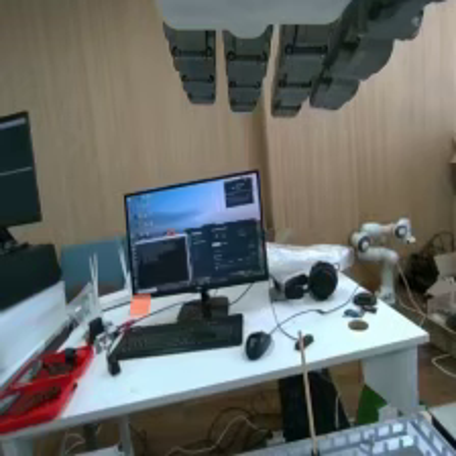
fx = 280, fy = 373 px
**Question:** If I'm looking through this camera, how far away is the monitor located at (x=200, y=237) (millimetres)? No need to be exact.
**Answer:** approximately 1088 mm

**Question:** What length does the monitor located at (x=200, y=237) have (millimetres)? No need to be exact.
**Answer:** approximately 537 mm

